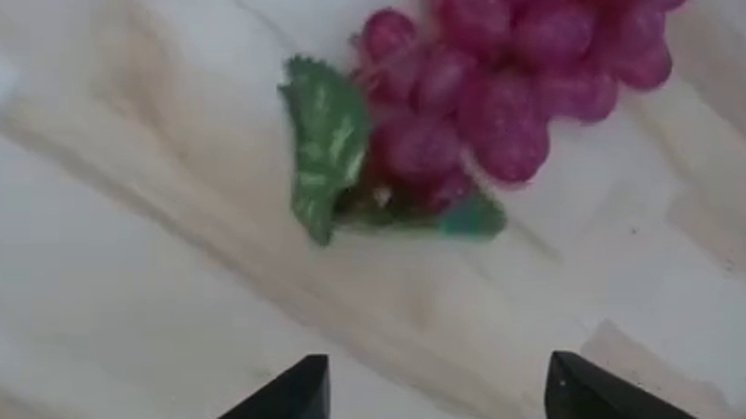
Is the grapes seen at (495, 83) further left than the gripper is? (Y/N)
N
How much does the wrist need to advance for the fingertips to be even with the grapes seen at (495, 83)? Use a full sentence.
Counting only the direction the gripper points, the grapes seen at (495, 83) is ahead of the jaw tips by 7.7 centimeters.
